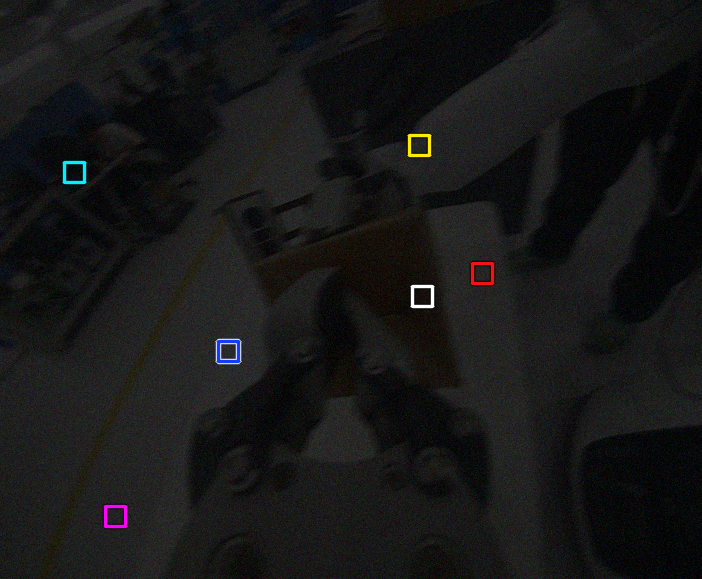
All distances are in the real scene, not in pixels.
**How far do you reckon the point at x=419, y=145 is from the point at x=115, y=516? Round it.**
1.98 meters.

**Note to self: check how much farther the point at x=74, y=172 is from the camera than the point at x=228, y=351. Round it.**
1.61 meters.

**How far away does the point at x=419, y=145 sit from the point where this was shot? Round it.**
0.26 meters.

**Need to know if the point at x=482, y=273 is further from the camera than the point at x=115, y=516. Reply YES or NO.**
NO.

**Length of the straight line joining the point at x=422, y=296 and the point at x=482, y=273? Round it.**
0.41 meters.

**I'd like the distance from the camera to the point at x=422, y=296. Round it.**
0.12 meters.

